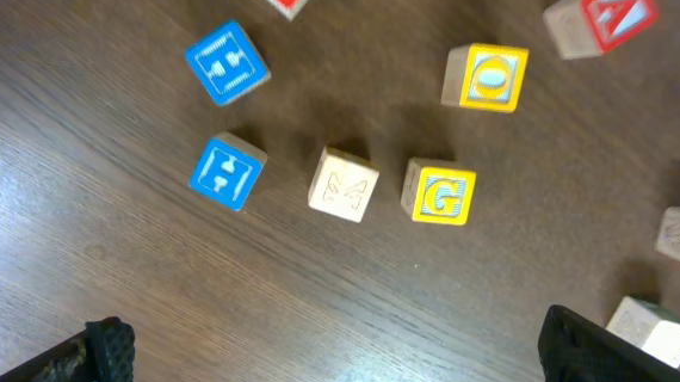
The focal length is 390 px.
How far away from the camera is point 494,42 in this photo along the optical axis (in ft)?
0.749

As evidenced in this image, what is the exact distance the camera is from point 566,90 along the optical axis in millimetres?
238

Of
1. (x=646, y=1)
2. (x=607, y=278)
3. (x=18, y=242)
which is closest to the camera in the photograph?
(x=646, y=1)

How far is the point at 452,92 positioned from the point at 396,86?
1.32 inches

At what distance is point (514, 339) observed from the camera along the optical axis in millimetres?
279

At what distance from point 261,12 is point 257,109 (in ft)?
0.173

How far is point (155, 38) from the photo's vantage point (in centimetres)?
21.5

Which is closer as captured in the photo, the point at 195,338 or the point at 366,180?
the point at 366,180

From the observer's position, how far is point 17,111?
218mm

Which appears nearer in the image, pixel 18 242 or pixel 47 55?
pixel 47 55

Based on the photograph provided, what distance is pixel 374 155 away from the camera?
23.9 cm

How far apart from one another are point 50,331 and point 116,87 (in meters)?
0.173

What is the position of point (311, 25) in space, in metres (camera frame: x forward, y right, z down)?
(0.219, -0.016, -0.093)

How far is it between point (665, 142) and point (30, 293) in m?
0.422

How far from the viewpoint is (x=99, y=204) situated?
0.234 meters

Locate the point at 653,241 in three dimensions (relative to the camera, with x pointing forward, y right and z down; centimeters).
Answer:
(26.7, 21.2, 3.4)

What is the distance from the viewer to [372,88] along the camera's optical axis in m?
0.230

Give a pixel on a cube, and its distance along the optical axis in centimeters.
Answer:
(605, 13), 19.7 centimeters
